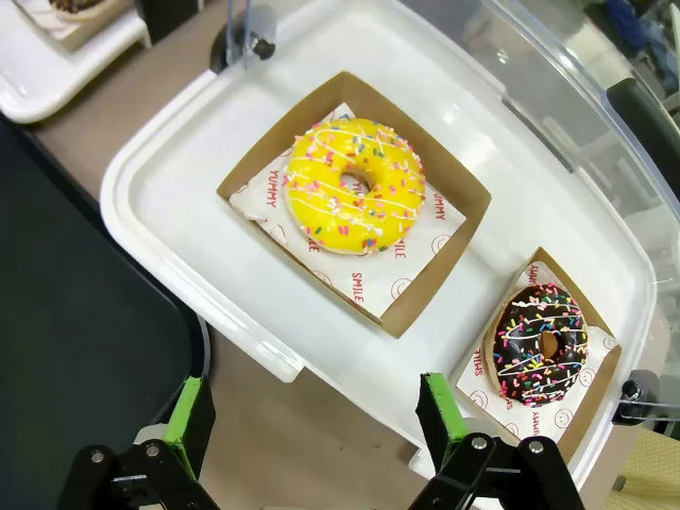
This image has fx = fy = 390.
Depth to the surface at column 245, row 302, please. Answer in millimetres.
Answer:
245
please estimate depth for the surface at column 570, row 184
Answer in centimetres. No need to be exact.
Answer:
30
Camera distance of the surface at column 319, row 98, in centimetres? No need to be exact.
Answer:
25
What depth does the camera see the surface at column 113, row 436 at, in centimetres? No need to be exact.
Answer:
23
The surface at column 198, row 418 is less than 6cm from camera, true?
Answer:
No
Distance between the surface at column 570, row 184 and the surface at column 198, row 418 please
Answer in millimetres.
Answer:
336
